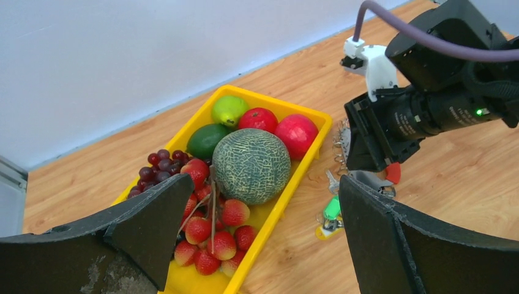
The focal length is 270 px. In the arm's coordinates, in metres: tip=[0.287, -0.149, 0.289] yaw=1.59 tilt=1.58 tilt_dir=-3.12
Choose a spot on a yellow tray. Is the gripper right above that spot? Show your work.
Yellow tray: pixel (186, 282)
Where the gripper would land: (298, 289)
Error right in the picture ≈ -0.162 m
Error up in the picture ≈ 0.012 m
Picture right, in the arm's axes = (cos(yaw), sin(yaw)) = (cos(1.59), sin(1.59)) = (-0.019, 1.000)
Picture up, in the arm's axes = (-sin(yaw), cos(yaw)) = (-1.000, -0.019)
Move = error right * picture right + error up * picture up = -0.162 * (-0.019, 1.000) + 0.012 * (-1.000, -0.019) = (-0.009, -0.162) m
Goal = tip + move = (0.287, -0.149) + (-0.009, -0.162) = (0.278, -0.311) m
Length of the move = sqrt((-0.009)^2 + (-0.162)^2) = 0.162 m
Lined up (within 0.02 m)? 0.162 >= 0.02, so no
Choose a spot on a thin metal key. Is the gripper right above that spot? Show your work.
Thin metal key: pixel (330, 177)
Where the gripper would land: (298, 289)
Error right in the picture ≈ 0.068 m
Error up in the picture ≈ 0.170 m
Picture right, in the arm's axes = (cos(yaw), sin(yaw)) = (cos(1.59), sin(1.59)) = (-0.019, 1.000)
Picture up, in the arm's axes = (-sin(yaw), cos(yaw)) = (-1.000, -0.019)
Move = error right * picture right + error up * picture up = 0.068 * (-0.019, 1.000) + 0.170 * (-1.000, -0.019) = (-0.171, 0.065) m
Goal = tip + move = (0.287, -0.149) + (-0.171, 0.065) = (0.116, -0.084) m
Length of the move = sqrt((-0.171)^2 + 0.065^2) = 0.183 m
Lined up (within 0.02 m)? 0.183 >= 0.02, so no
